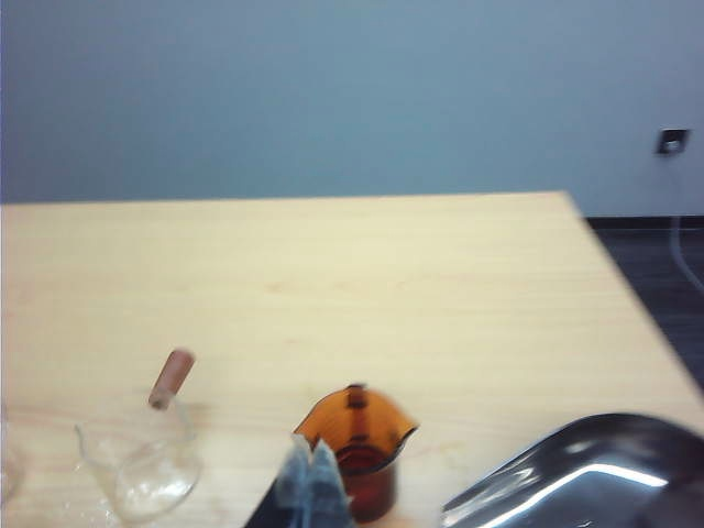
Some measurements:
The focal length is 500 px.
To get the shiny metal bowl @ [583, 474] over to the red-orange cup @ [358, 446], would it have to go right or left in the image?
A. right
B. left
B. left
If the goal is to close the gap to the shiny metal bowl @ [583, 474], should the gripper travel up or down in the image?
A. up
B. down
B. down
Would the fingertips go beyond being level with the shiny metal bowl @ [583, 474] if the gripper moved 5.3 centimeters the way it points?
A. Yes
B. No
B. No
